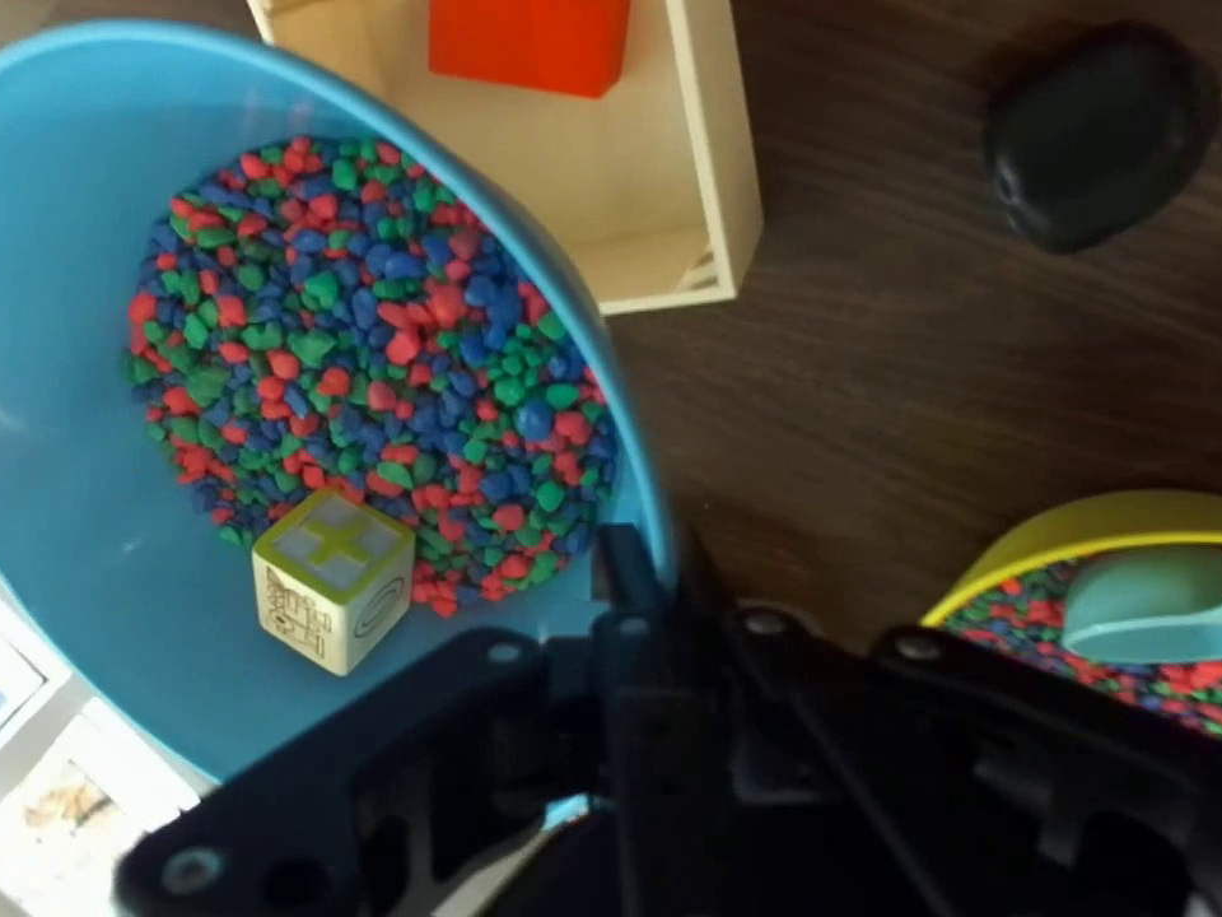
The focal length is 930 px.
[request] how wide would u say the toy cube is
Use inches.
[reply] 1.6 in.
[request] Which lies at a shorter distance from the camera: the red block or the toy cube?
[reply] The toy cube.
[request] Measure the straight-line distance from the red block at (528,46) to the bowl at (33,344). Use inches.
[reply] 7.1 in.
